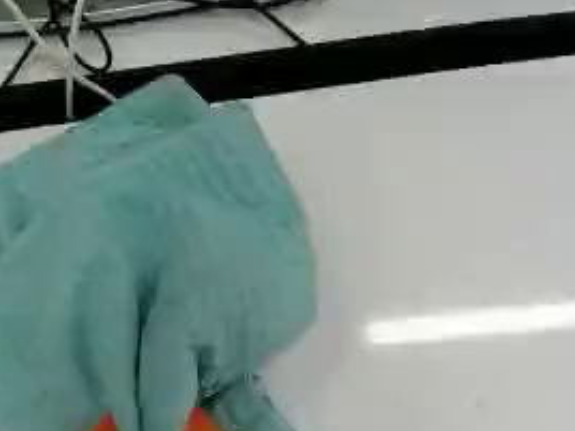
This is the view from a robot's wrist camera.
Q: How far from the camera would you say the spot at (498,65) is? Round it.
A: Around 0.34 m.
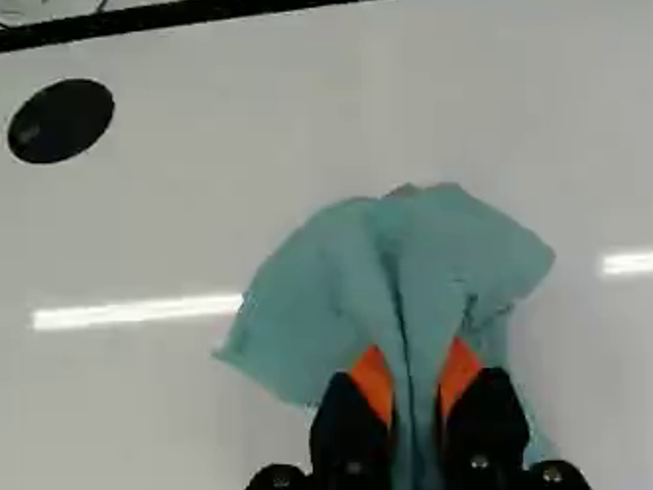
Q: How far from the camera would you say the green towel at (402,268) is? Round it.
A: Around 0.16 m.
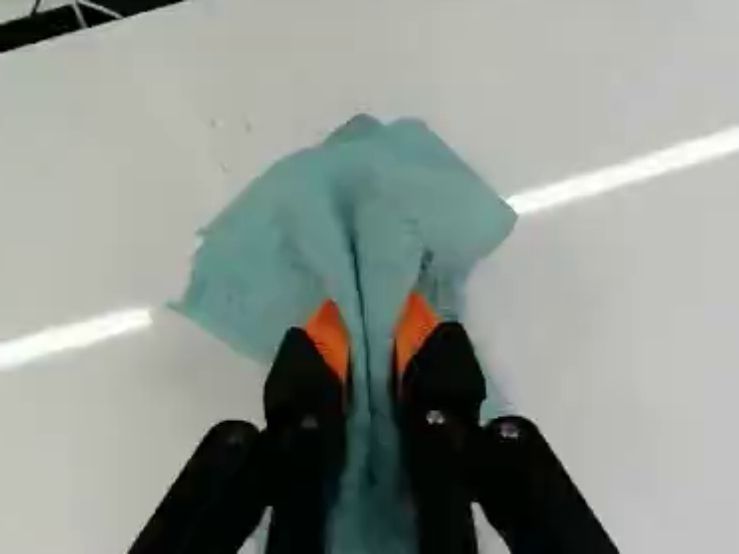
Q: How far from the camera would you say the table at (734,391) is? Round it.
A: Around 0.25 m.
